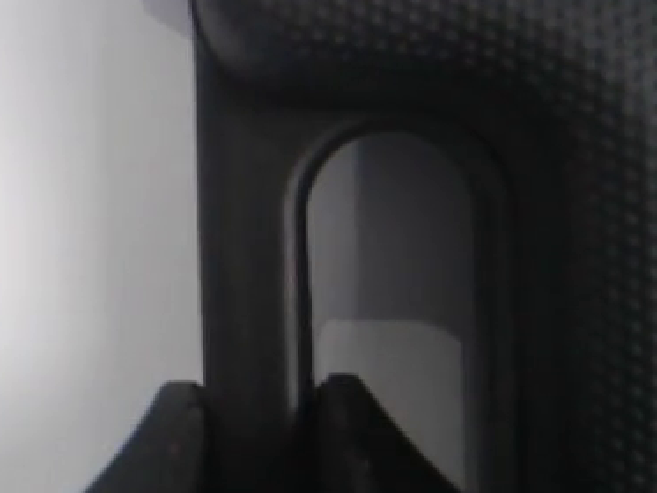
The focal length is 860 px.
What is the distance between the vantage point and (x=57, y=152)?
0.475 feet

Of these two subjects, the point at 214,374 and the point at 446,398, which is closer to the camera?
the point at 214,374

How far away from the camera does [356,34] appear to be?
0.092 m

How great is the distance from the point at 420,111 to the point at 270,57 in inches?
0.73

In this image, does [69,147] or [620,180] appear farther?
[69,147]

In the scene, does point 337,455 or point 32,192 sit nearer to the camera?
point 337,455

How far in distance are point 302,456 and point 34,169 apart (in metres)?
0.073

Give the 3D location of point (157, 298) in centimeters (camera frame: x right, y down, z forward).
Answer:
(-2.9, 0.9, 14.5)

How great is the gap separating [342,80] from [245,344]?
0.108ft

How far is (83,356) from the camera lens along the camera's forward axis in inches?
5.72

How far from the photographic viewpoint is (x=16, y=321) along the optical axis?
145 mm

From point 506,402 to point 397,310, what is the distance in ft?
0.118

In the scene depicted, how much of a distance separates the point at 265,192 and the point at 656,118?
43mm

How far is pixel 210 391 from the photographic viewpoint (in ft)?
0.343

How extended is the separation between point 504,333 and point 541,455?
15 millimetres

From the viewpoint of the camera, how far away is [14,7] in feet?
0.473

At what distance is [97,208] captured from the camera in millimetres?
145

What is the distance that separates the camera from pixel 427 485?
0.291ft

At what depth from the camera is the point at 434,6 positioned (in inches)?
3.59

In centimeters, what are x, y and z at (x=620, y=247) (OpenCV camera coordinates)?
(3.0, 0.0, 9.4)

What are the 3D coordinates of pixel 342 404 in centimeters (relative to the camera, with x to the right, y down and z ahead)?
(0.2, 2.0, 10.8)
